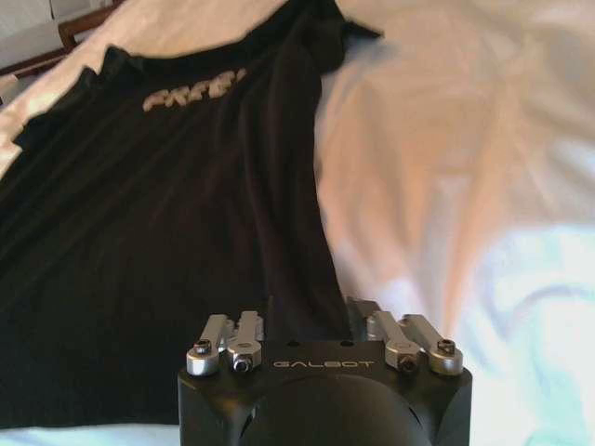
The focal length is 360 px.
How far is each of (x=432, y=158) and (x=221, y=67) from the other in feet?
1.277

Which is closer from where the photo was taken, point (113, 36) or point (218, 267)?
point (218, 267)

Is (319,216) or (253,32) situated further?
(253,32)

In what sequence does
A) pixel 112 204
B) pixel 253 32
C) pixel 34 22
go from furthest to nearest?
pixel 34 22
pixel 253 32
pixel 112 204

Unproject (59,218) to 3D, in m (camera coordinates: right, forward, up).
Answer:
(-0.270, 0.416, 0.007)

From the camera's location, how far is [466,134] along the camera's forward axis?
1.083ft

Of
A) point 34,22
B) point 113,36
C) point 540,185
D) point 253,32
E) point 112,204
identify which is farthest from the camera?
point 34,22

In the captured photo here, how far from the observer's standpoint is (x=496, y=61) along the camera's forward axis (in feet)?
1.197

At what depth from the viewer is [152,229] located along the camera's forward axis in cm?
36.1

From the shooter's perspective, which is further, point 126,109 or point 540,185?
point 126,109

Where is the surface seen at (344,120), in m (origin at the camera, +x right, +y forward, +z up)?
(0.055, 0.393, 0.113)

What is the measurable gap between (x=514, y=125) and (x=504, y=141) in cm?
1.9

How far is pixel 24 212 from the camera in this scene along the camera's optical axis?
0.443 metres

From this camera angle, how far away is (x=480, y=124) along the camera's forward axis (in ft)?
1.084

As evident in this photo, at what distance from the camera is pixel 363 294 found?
0.886 ft

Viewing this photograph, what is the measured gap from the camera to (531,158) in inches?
10.88

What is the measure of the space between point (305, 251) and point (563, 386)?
19.4 centimetres

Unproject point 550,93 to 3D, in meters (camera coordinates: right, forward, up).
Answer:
(0.220, 0.308, 0.113)

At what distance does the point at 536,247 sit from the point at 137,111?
0.538 meters

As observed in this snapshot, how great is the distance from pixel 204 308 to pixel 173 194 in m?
0.143

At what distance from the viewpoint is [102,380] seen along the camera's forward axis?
29.5 centimetres

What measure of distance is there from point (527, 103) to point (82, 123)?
0.585 metres

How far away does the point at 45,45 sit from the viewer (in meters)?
2.968
